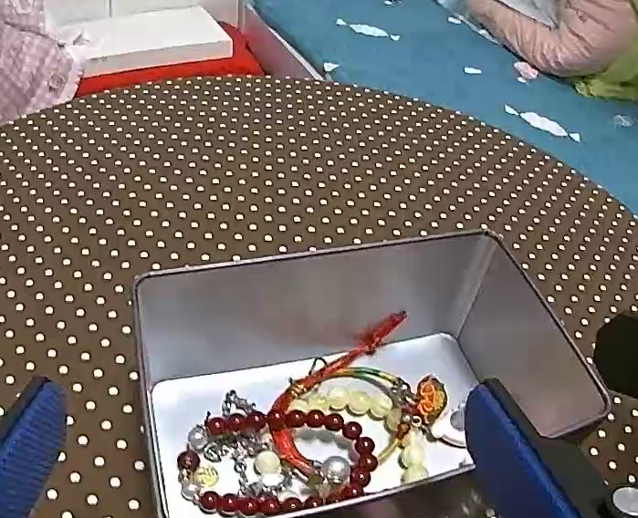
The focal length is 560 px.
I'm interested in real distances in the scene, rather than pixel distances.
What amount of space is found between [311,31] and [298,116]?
962 millimetres

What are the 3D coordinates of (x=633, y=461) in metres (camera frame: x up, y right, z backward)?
(-0.095, 0.149, -0.221)

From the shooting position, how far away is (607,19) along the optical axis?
109.3 centimetres

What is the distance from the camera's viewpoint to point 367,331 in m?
0.245

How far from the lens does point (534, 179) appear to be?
38.3cm

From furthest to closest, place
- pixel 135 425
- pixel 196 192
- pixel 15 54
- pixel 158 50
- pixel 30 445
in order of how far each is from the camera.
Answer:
1. pixel 158 50
2. pixel 15 54
3. pixel 196 192
4. pixel 135 425
5. pixel 30 445

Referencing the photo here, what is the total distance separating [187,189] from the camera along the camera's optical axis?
0.332 metres

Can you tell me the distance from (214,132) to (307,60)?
2.932 feet

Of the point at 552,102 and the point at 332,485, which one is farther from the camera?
the point at 552,102

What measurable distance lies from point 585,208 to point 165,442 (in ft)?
1.023

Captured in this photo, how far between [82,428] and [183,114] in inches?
10.22

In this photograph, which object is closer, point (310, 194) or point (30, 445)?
point (30, 445)

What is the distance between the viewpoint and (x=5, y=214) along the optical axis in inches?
11.66

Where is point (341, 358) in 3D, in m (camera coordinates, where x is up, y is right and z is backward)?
(-0.043, 0.010, -0.241)

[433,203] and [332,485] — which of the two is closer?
[332,485]

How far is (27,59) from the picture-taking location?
3.527 feet

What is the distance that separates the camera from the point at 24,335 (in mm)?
238

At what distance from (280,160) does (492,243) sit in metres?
0.180

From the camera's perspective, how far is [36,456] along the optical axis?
9.6cm

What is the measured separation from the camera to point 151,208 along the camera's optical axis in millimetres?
315

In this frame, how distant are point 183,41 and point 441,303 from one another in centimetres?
122.5

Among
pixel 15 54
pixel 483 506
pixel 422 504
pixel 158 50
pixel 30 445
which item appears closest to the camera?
pixel 30 445

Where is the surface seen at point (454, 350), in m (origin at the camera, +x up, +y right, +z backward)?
(-0.043, 0.064, -0.259)
